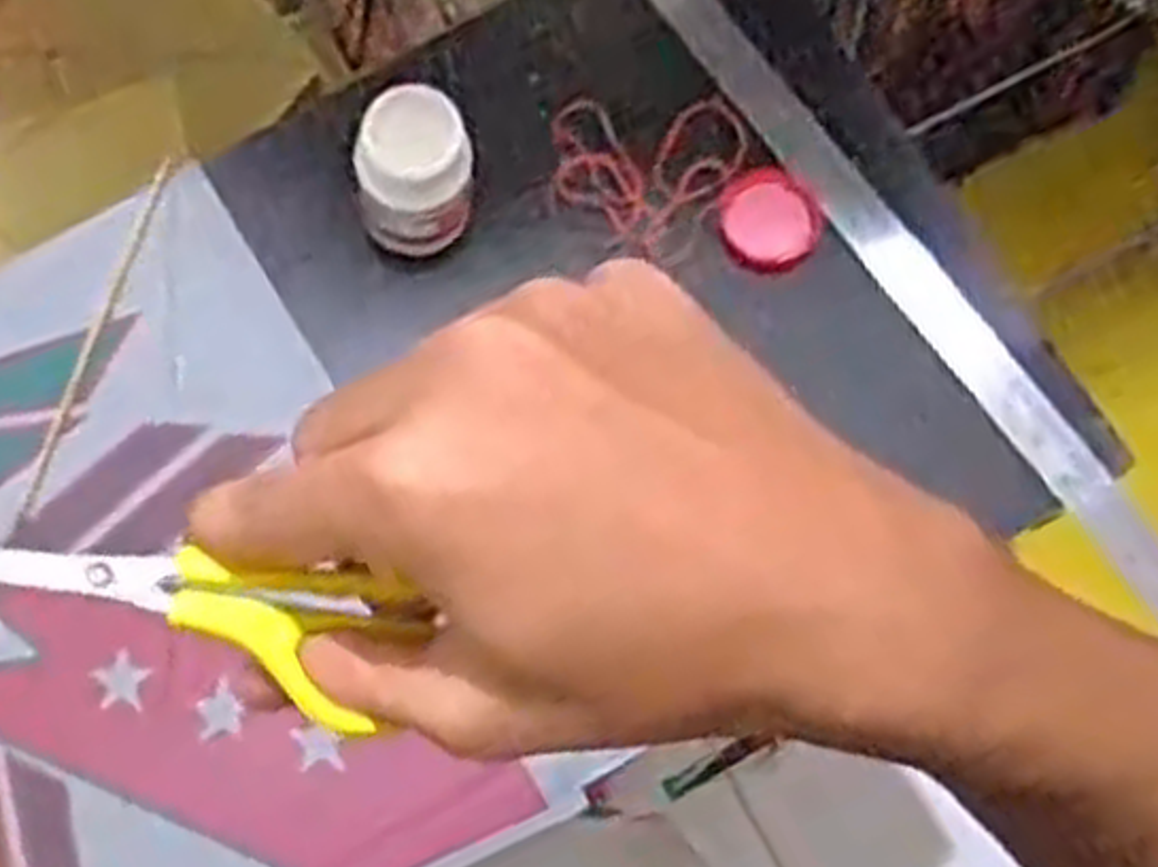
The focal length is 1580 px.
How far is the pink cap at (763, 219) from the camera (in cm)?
85.1
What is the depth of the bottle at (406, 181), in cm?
81.6
